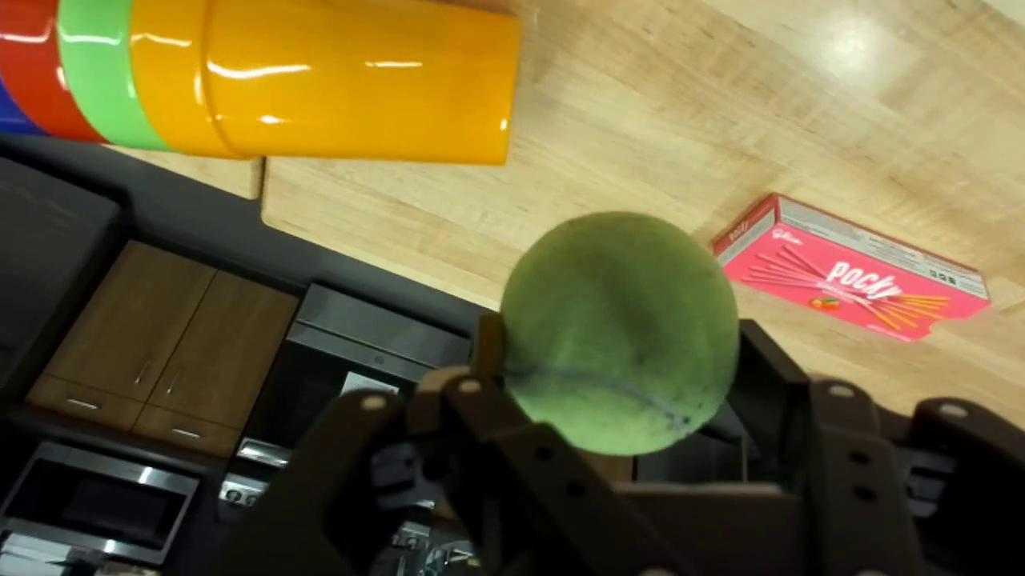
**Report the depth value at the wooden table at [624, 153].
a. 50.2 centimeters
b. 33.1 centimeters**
b

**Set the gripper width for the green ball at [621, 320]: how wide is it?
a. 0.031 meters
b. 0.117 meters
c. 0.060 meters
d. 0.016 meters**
c

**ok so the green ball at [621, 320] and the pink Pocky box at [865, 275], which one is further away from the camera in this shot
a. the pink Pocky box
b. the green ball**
a

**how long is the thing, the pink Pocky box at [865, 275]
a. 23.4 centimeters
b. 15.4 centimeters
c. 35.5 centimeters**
b

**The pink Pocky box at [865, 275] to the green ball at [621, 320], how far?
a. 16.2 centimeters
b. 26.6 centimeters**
b

